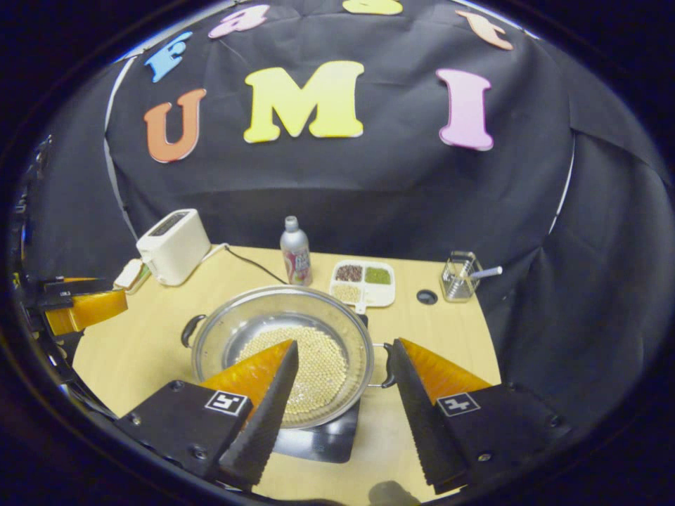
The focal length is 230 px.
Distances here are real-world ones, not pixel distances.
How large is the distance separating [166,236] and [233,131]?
403 mm

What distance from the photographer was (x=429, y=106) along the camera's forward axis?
0.439m

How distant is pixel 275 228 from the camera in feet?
2.494

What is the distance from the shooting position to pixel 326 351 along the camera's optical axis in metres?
0.339

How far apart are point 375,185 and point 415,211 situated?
0.504 feet

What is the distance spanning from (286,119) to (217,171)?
0.301 metres

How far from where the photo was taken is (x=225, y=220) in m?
0.760

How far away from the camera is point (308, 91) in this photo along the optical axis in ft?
1.537

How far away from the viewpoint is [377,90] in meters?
0.442

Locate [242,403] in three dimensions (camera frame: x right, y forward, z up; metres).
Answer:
(-0.037, 0.063, -0.065)

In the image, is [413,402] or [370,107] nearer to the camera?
[413,402]

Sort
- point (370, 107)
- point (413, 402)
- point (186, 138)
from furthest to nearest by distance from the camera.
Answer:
point (186, 138) → point (370, 107) → point (413, 402)

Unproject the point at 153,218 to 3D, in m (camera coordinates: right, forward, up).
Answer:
(-0.858, 0.786, 0.191)

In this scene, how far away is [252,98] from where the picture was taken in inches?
18.94

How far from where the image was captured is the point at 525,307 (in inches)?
26.23

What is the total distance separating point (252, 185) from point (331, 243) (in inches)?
13.61

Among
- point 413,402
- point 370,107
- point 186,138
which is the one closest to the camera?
point 413,402

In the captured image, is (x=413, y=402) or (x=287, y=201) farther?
(x=287, y=201)

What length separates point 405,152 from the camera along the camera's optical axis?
54.1 centimetres

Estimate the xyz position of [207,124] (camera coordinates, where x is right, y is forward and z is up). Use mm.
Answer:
(-422, 528, 476)

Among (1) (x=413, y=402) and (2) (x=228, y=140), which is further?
(2) (x=228, y=140)

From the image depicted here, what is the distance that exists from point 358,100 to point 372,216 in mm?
400

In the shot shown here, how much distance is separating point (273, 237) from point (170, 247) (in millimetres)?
370
